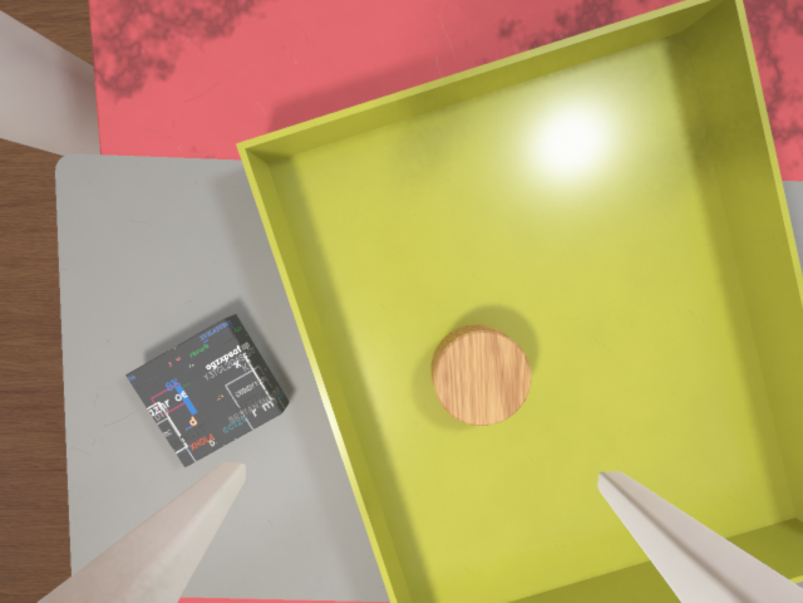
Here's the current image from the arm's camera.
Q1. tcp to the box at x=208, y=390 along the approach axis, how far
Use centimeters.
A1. 14.7 centimeters.

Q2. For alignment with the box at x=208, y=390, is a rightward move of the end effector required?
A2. No.

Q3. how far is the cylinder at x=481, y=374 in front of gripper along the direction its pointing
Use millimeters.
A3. 140 millimeters.

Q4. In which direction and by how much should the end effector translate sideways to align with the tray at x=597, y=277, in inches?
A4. Right: 4.6 inches.

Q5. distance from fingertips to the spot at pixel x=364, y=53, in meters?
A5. 0.244 meters.

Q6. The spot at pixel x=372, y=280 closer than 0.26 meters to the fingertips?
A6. Yes.

